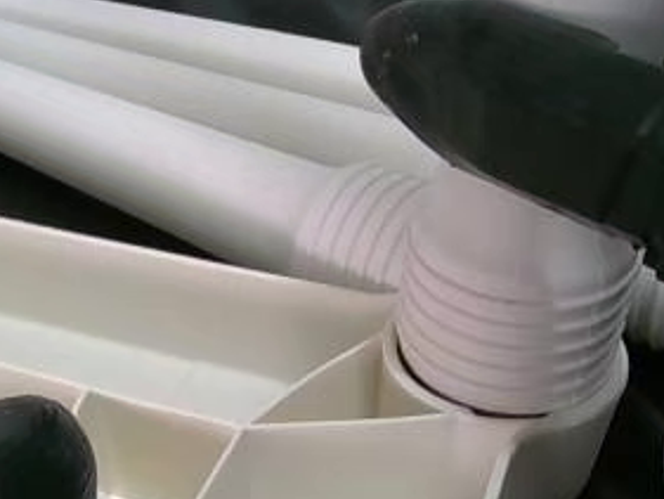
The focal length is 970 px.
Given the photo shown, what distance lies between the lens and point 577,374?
0.191m

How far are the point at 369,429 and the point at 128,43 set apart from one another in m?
0.222

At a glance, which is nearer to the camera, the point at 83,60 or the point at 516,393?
the point at 516,393

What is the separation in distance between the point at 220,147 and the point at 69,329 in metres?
0.066

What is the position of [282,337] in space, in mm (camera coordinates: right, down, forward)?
(-12, 22, 232)

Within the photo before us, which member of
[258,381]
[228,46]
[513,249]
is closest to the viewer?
[513,249]

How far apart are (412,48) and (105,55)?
226 mm

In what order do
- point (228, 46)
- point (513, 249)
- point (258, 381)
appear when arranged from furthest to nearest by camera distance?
point (228, 46), point (258, 381), point (513, 249)

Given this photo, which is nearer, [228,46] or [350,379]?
[350,379]

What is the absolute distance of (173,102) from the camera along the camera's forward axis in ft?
1.112

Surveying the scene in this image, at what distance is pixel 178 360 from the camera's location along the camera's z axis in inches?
9.62

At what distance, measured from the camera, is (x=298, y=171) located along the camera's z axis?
25.4cm

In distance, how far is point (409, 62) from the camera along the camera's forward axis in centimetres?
15.9

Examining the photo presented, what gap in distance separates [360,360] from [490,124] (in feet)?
0.253

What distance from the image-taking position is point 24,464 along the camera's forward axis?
84 millimetres

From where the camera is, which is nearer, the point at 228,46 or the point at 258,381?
the point at 258,381

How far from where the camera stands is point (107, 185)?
0.963 feet

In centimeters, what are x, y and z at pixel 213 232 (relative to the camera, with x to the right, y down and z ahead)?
(-3.2, -0.4, 26.3)

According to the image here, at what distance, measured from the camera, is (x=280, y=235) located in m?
0.244

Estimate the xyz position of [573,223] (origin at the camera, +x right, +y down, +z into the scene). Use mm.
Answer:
(41, -4, 166)

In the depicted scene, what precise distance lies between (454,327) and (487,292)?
0.012 metres

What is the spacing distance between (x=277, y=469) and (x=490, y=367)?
0.156ft

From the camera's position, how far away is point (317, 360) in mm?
231
